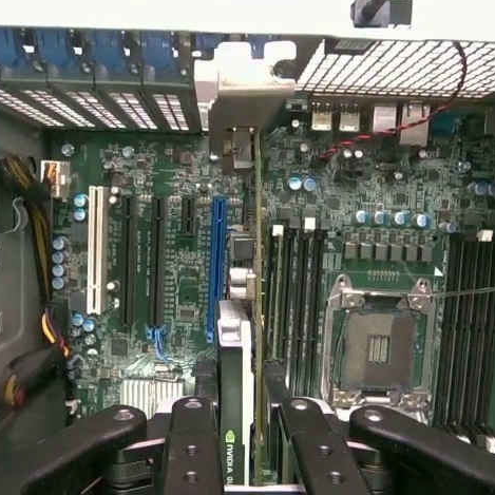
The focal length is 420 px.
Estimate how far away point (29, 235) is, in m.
0.269
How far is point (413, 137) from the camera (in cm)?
25.1
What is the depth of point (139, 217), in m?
0.287
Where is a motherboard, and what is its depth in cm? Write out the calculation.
Position in the image: (363, 220)
Edge pixels: (53, 286), (455, 265)
Size in pixels = √((455 - 53)² + (286 - 265)²) = 403 px
Physical size ≈ 27.6 cm
Distance = focal length × physical size / size in pixels = 420 × 27.6 / 403 = 28.8 cm
